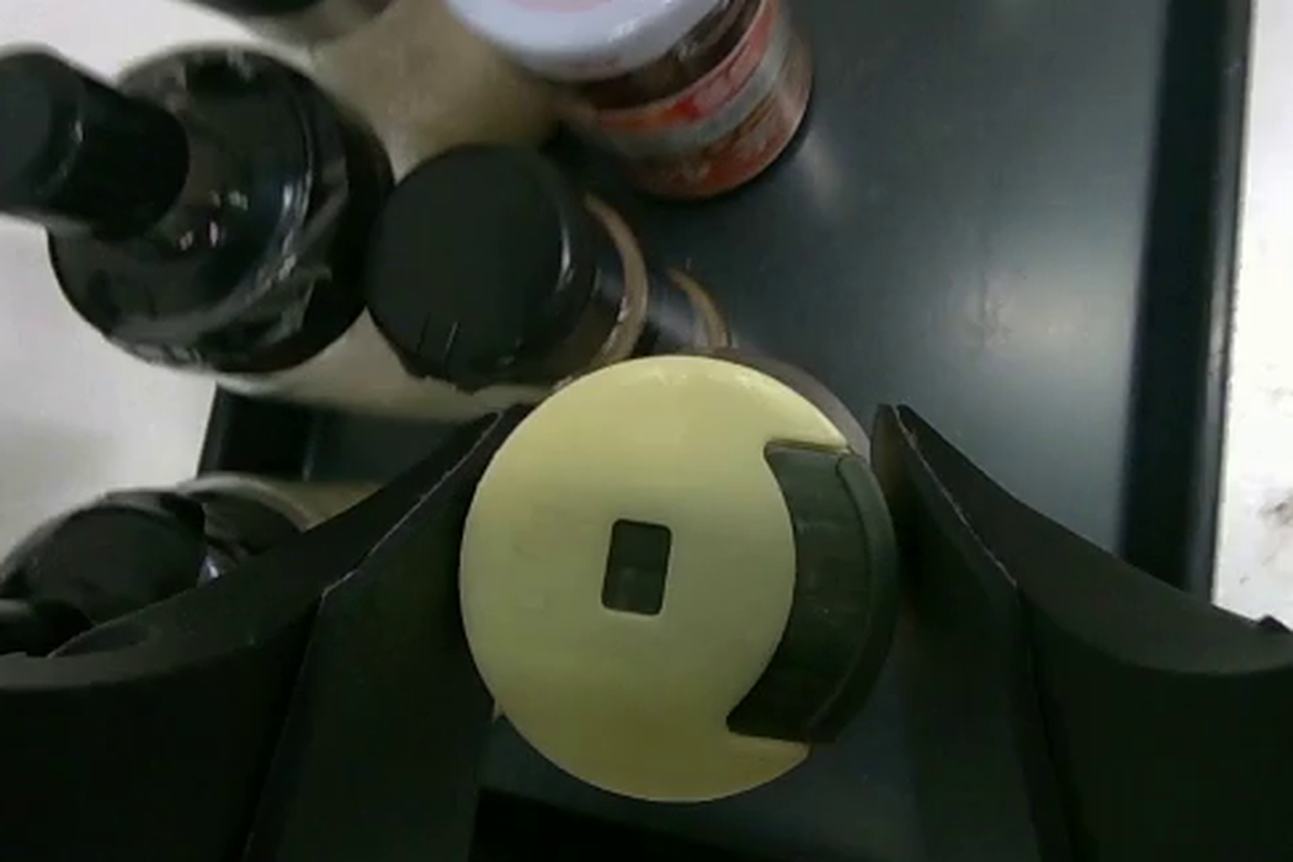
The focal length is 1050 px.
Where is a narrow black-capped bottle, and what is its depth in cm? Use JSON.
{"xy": [51, 144], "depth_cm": 14.2}
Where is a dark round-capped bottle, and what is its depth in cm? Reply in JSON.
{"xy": [485, 270], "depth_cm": 16.6}
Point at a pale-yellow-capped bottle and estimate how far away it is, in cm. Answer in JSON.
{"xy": [637, 637], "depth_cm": 10.2}
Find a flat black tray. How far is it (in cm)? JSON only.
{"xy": [1049, 184], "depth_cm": 25.6}
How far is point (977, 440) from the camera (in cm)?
24.8
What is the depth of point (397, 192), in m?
0.17
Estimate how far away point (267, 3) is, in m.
0.19
